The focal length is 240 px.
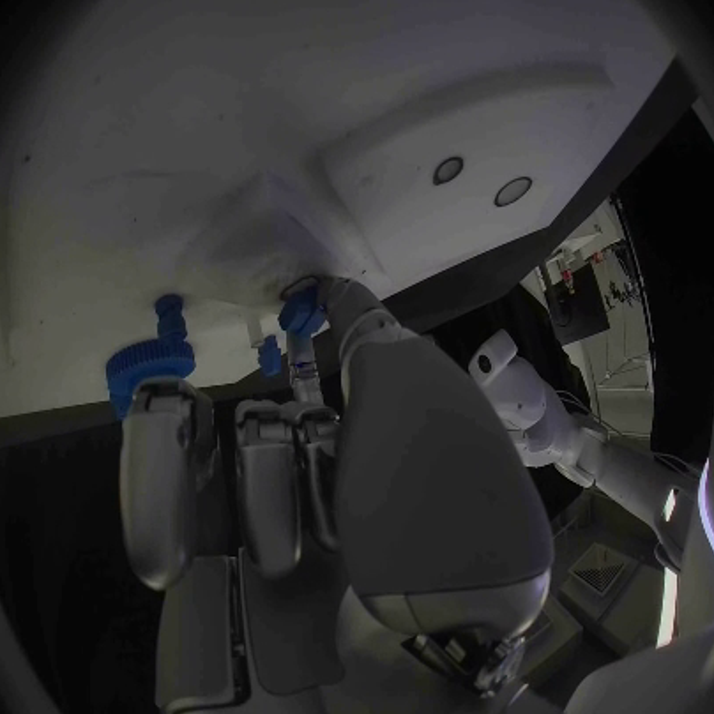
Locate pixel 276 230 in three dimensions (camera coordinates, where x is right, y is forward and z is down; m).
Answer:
(-0.029, 0.078, -0.037)

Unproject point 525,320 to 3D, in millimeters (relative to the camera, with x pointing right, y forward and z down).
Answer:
(898, 1068, -168)

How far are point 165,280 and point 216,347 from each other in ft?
0.308

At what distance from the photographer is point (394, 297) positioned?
237 mm

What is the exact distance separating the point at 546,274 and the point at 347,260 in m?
1.666

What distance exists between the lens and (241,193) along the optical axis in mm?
64

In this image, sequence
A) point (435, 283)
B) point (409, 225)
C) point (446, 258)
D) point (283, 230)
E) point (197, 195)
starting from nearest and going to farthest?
point (197, 195), point (283, 230), point (409, 225), point (446, 258), point (435, 283)

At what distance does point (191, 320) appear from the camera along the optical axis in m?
0.115

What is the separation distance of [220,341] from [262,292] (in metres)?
0.074

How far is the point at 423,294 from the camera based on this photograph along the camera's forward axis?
264mm

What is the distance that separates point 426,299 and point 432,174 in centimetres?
22.2

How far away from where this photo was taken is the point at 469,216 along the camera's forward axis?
11.4 cm

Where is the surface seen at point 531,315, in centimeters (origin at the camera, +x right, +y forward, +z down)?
(94.6, 107.7, -19.6)

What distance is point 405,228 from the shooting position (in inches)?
4.32

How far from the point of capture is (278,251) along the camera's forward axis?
0.294ft

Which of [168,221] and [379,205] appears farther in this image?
[379,205]

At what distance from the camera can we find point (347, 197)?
7.7cm

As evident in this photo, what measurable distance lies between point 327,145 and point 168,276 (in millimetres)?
74

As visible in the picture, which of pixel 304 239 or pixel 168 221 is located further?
pixel 304 239

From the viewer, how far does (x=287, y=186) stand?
6.9 cm

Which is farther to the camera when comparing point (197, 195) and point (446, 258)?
point (446, 258)

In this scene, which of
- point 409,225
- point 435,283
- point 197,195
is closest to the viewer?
point 197,195

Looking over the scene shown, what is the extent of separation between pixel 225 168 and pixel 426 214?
0.086 metres
